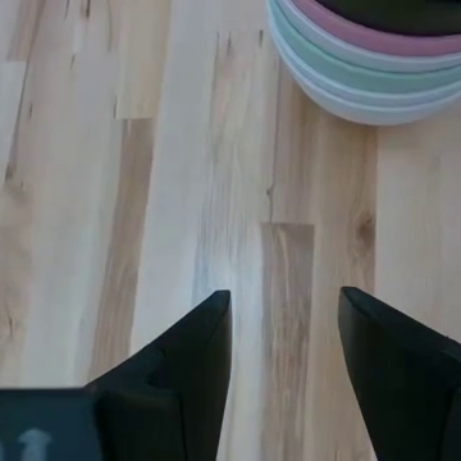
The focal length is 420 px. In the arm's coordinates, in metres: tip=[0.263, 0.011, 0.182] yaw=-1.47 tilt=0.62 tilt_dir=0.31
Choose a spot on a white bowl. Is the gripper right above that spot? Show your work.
White bowl: at (373, 59)
Spot straight below the gripper: (299, 328)
Offset right in the picture ≈ 0.042 m
Offset up in the picture ≈ 0.120 m
Picture right, in the arm's axes = (cos(yaw), sin(yaw)) = (cos(-1.47), sin(-1.47)) = (0.101, -0.995)
Picture up, in the arm's axes = (-sin(yaw), cos(yaw)) = (0.995, 0.101)
Move = offset right × picture right + offset up × picture up = 0.042 × (0.101, -0.995) + 0.120 × (0.995, 0.101) = (0.124, -0.030) m
Goal = tip + move = (0.263, 0.011) + (0.124, -0.030) = (0.387, -0.019) m
Length of the move = √(0.124² + (-0.030)²) = 0.128 m
Lined up (within 0.02 m)? 0.128 ≥ 0.02, so no
